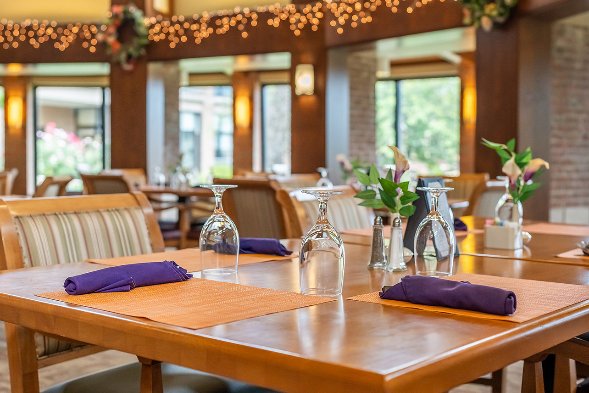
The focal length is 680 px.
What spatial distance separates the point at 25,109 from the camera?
459 inches

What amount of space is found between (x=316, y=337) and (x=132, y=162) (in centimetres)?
898

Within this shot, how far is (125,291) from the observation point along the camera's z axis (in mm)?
1363

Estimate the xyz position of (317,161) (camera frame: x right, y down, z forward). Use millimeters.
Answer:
(284, -428, 8277)

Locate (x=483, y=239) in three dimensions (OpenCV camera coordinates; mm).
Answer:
(650, 148, 2313)

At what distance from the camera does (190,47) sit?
9028mm

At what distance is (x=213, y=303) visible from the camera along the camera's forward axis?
4.09 feet

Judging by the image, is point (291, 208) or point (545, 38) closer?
point (291, 208)

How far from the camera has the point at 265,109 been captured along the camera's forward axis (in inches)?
461

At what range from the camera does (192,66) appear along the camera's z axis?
10014 mm

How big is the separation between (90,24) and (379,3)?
4350 mm

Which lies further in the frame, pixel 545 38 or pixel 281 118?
pixel 281 118

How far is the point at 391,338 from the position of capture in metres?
0.99

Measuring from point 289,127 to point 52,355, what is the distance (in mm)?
9516

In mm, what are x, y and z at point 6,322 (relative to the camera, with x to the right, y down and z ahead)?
(-596, 260, 1454)

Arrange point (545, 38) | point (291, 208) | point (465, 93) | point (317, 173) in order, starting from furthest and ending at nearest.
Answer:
point (465, 93) > point (317, 173) > point (545, 38) > point (291, 208)

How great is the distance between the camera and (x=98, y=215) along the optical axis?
80.7 inches

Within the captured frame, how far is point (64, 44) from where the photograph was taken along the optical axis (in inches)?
380

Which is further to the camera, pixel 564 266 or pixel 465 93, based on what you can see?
pixel 465 93

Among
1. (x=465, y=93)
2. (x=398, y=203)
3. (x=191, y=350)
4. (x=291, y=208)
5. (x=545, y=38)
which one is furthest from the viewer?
(x=465, y=93)

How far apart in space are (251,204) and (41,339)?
209 cm

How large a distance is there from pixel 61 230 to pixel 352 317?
109 centimetres

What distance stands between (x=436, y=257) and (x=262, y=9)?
7478 millimetres
